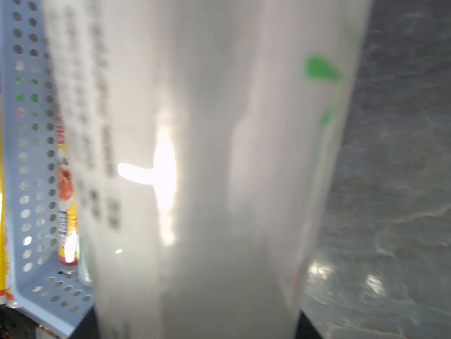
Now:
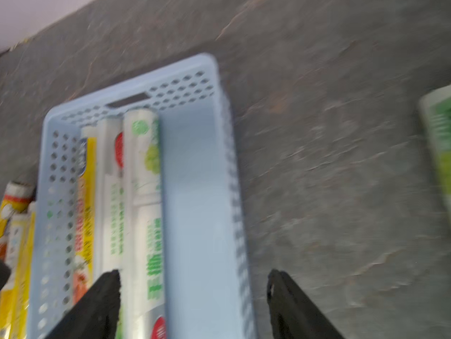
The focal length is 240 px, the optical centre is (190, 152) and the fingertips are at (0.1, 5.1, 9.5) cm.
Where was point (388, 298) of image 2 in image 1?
[430, 254]
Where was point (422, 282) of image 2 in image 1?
out of view
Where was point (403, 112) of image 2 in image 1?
out of view
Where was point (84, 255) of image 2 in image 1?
[66, 151]
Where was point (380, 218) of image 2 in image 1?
out of view
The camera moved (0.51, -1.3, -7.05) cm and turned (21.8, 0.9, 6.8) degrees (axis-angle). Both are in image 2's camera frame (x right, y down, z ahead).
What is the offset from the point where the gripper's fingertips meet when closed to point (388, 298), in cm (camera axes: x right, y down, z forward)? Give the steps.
Match in image 1: (430, 254)
Lens distortion: small
Without the rotation = (430, 254) rotated by (-21.8, -0.9, -6.8) degrees = (502, 345)
Parallax in x = 502 - 388 = 114 px
Pixels from centre = 502 - 190 = 312 px
Depth = (focal length * move right - pixels from centre * move ahead) / parallax = (240 * 0.51 - 312 * (-7.05)) / 114 = (122.4 - (-2199.6)) / 114 = 2322 / 114 = 20.4 cm
Right of the camera: about 16.9 cm
Down from the camera: about 11.6 cm
From the fingertips = (right, down, depth) - fingertips = (16.9, 11.6, 20.4) - (0.1, 5.1, 9.5) = (16.8, 6.5, 10.9) cm
Would the fingertips close on that exact spot? no
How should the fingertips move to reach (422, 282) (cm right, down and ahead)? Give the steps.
Match in image 1: out of view, so can't triangulate
Depth: about 20.6 cm
Right of the camera: about 20.0 cm
Down from the camera: about 10.4 cm
From the fingertips = (right, down, depth) - fingertips = (20.0, 10.4, 20.6) - (0.1, 5.1, 9.5) = (19.9, 5.3, 11.1) cm
Would the fingertips close on that exact spot? no
